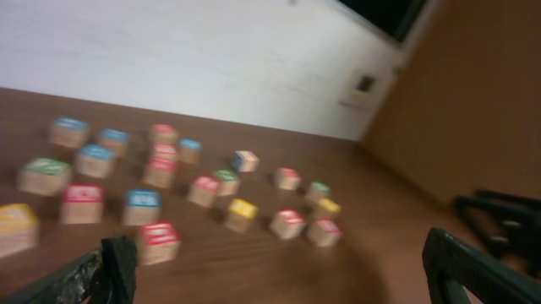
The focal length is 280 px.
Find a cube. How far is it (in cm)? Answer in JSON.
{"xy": [46, 174], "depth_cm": 29.8}
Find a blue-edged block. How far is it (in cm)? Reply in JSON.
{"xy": [141, 198], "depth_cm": 32.5}
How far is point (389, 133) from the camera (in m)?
1.04
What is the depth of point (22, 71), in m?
0.46
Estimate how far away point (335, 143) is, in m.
0.97
